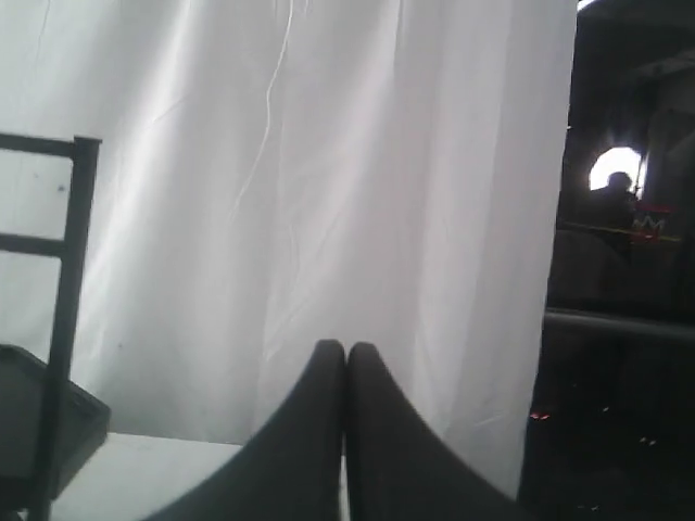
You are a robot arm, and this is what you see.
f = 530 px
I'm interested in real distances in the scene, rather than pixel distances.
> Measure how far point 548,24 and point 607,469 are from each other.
About 127.6 centimeters.
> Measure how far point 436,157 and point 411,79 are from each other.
About 11.5 centimeters.
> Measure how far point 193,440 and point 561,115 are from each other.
About 72.3 centimeters.
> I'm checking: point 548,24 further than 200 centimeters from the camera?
No.
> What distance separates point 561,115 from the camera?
77.7 centimeters, roughly.
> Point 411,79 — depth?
75.4 centimeters, roughly.
